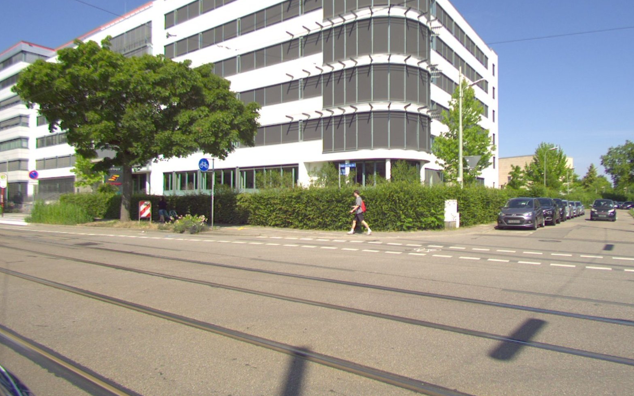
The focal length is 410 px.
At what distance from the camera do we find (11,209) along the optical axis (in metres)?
47.5

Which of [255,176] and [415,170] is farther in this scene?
[255,176]

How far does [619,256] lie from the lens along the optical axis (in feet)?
33.1

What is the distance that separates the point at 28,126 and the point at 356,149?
55.9 metres

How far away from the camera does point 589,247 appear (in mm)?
11979

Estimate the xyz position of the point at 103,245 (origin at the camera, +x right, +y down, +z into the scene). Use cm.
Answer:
(-717, 156, 1410)

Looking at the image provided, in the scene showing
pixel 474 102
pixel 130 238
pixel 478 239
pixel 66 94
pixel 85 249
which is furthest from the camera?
pixel 474 102

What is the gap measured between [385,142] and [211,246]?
16.3 metres

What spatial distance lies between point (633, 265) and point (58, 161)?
6331 centimetres

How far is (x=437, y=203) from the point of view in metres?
18.1

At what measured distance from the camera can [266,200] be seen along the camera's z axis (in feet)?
68.0

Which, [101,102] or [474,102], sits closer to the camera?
[101,102]

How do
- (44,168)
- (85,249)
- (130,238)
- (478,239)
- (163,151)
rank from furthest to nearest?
(44,168) → (163,151) → (130,238) → (478,239) → (85,249)

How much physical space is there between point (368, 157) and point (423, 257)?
16.8 m

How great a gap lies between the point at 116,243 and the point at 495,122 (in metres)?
52.5

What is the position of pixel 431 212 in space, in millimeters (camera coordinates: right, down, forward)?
(5150, 634, 17890)

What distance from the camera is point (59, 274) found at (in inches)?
334

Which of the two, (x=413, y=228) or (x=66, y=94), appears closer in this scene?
(x=413, y=228)

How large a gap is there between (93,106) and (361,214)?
1747 centimetres

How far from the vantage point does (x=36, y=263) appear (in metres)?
9.98

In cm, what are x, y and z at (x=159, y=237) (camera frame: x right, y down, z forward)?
(-642, 157, 1696)

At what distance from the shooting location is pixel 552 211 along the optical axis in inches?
827

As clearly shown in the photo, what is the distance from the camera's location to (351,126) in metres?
27.2
